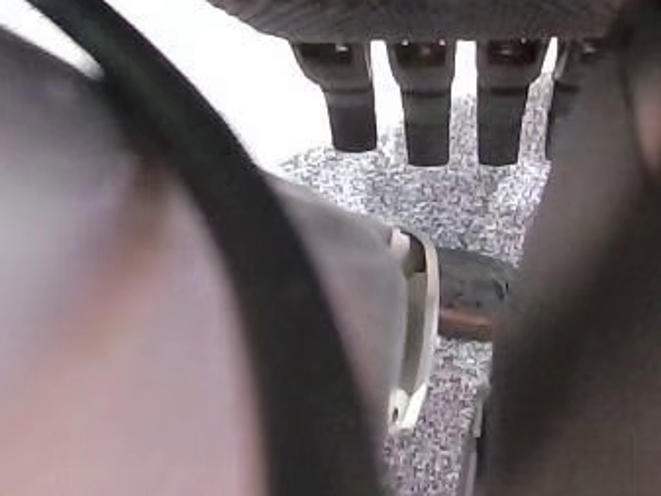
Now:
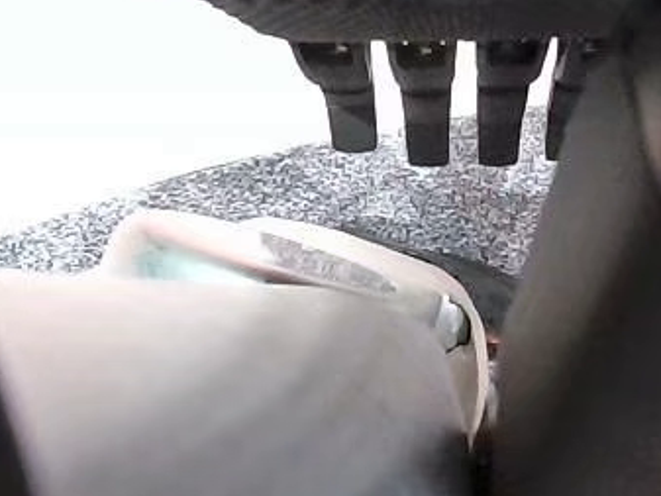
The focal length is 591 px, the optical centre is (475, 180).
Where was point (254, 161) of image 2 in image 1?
hidden
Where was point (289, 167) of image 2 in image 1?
hidden
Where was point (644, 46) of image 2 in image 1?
on the gripper
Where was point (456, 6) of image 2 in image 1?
on the gripper
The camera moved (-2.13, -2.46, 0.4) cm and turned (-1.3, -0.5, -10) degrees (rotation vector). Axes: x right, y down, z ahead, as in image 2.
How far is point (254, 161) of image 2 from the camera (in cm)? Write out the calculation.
In image 1: hidden, so can't triangulate
Estimated depth ≈ 48.8 cm
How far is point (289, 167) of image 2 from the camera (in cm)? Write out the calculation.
In image 1: hidden, so can't triangulate
Estimated depth ≈ 49.1 cm
